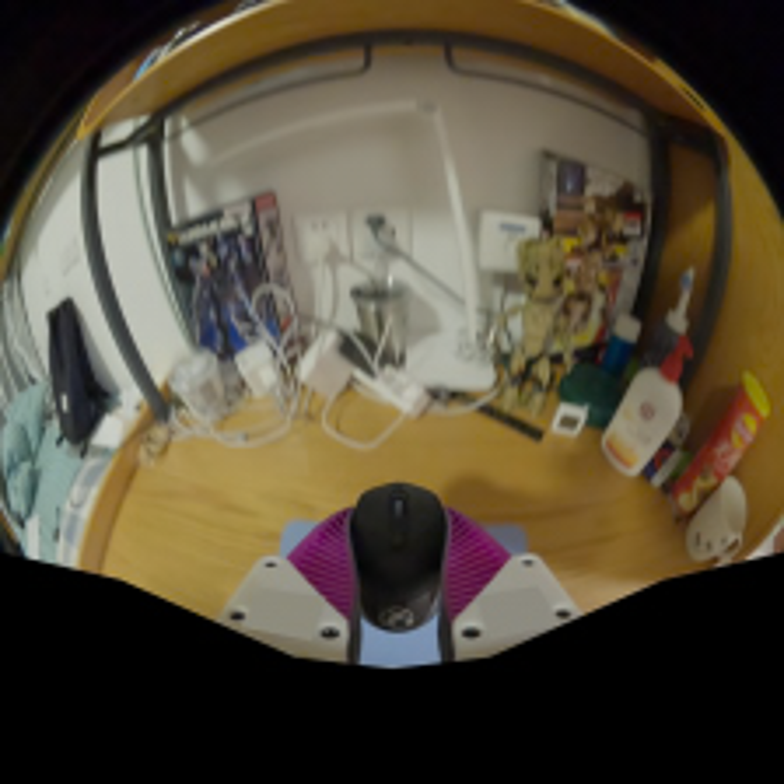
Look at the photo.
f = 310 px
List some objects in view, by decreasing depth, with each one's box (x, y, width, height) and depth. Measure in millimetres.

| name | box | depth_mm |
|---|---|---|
| white power strip | [354, 368, 76, 48] | 415 |
| blue bottle | [602, 315, 38, 63] | 390 |
| wooden figurine | [497, 238, 81, 178] | 327 |
| white pump bottle | [602, 336, 91, 140] | 256 |

